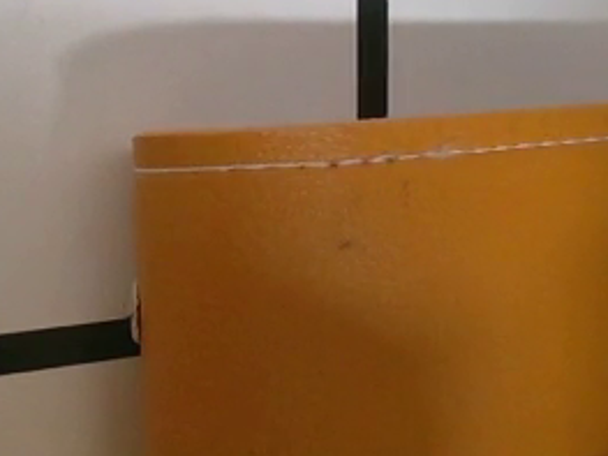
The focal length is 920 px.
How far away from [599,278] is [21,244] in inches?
2.36

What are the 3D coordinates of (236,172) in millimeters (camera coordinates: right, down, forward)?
(-6, -5, 79)

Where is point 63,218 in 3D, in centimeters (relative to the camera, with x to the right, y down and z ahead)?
(-2.3, -0.1, 8.6)

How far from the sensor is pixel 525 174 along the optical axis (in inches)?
3.62

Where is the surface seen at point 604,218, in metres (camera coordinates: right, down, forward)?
(0.032, -0.001, 0.098)

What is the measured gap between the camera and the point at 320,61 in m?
0.097

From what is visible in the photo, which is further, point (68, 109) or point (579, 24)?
point (579, 24)

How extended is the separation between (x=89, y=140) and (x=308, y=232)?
0.075 feet

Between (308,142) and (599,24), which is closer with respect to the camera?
(308,142)

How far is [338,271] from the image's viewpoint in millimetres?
84

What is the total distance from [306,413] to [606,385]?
0.037 m

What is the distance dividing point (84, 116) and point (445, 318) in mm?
40

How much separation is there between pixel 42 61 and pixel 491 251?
0.153 feet

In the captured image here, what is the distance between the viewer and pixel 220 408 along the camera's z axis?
0.082 meters

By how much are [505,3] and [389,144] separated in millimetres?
34

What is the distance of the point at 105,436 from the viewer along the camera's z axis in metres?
0.090

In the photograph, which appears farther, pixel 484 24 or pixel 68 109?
pixel 484 24

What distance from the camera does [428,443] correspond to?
0.300 feet

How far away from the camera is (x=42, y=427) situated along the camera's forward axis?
87mm

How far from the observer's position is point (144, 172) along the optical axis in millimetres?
79

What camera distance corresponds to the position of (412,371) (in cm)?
8.9
